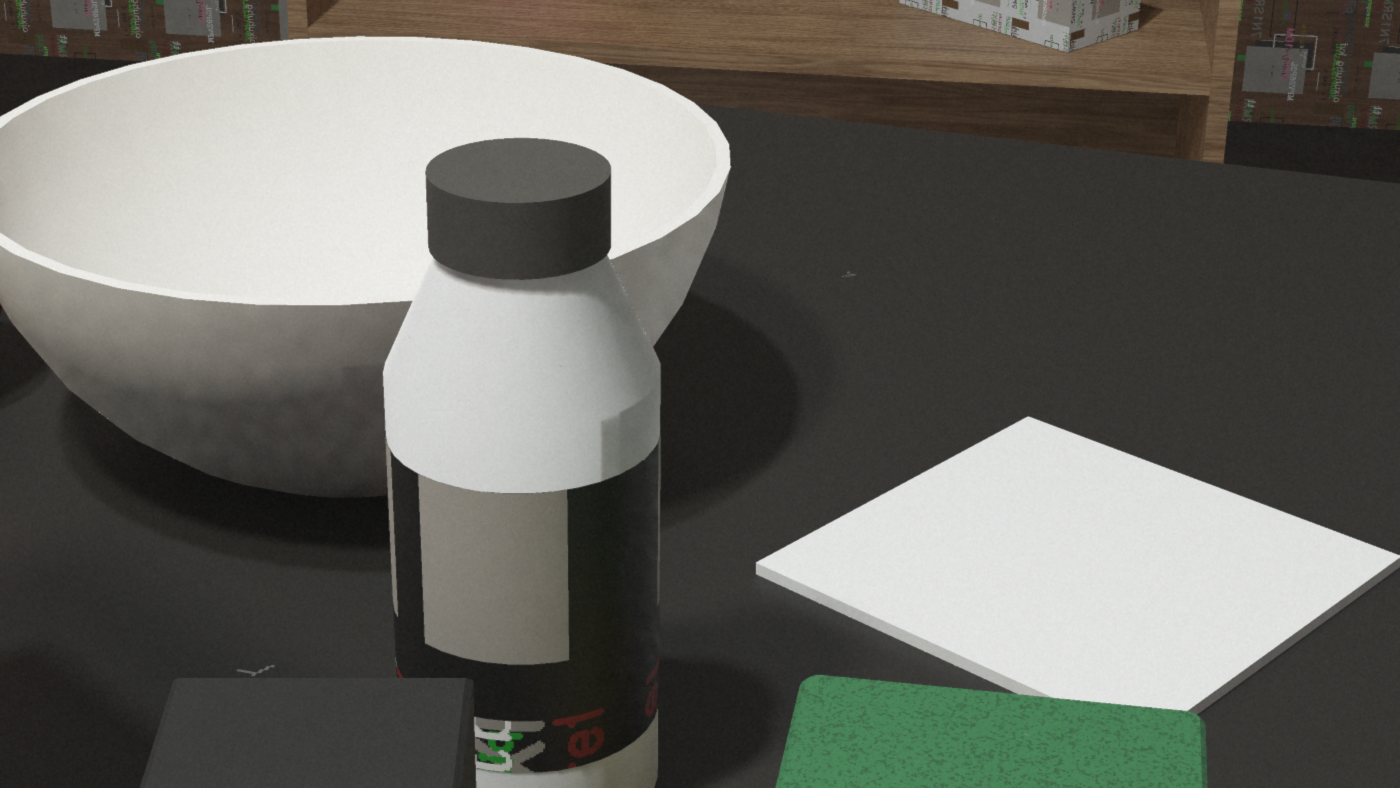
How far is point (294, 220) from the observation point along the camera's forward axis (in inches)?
24.62

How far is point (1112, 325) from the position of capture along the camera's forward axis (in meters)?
0.638

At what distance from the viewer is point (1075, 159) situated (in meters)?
0.748

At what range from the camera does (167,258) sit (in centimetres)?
60.6

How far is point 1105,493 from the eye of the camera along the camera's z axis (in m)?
0.549

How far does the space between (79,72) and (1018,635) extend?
347.3 cm

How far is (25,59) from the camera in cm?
383.2

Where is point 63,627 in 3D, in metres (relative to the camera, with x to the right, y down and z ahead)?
(-0.126, 0.046, 0.498)

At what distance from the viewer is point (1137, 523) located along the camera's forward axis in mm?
537

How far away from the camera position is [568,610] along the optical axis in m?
0.416

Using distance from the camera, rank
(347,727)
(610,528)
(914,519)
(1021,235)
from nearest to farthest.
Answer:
(347,727) < (610,528) < (914,519) < (1021,235)

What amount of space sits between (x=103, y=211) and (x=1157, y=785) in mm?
310

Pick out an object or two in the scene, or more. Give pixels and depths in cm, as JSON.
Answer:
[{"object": "bottle", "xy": [529, 470], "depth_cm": 40.3}, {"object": "tile", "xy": [1081, 572], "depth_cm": 51.8}]

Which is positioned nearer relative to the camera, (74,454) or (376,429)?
(376,429)

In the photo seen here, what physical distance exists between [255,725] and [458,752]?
1.26 inches

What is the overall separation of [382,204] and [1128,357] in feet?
0.621

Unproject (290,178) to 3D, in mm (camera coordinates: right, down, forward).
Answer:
(-102, -54, 626)

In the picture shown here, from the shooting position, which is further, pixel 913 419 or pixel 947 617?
pixel 913 419
